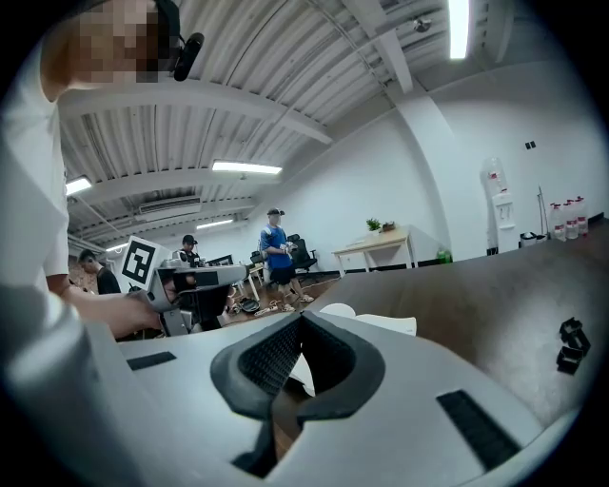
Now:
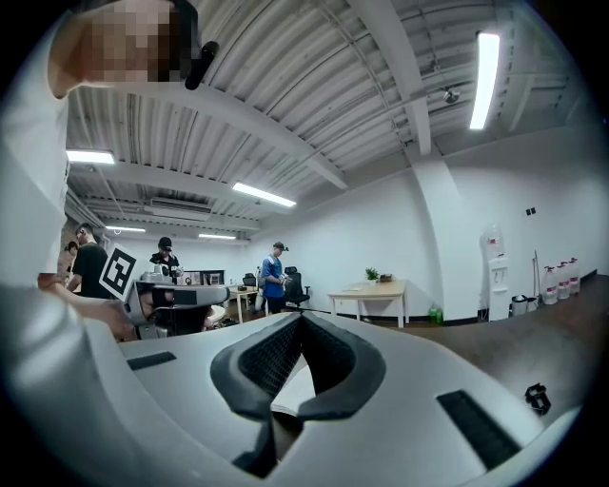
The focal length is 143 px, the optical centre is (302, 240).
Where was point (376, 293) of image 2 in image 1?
[381, 241]
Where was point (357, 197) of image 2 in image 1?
[344, 149]
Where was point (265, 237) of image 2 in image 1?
[261, 212]
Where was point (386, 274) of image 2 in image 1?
[388, 222]
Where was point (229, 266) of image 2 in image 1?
[235, 250]
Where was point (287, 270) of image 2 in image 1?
[290, 238]
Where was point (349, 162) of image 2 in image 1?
[329, 113]
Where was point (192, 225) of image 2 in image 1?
[188, 220]
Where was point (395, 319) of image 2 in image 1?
[403, 266]
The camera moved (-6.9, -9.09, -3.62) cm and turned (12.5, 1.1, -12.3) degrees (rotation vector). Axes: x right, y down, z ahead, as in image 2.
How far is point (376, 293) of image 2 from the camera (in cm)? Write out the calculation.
In image 1: (381, 241)
Lens distortion: too large to triangulate
Estimated depth ≈ 157.5 cm
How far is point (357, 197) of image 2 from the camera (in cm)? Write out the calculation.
In image 1: (344, 149)
Lens distortion: too large to triangulate
Estimated depth ≈ 276.4 cm
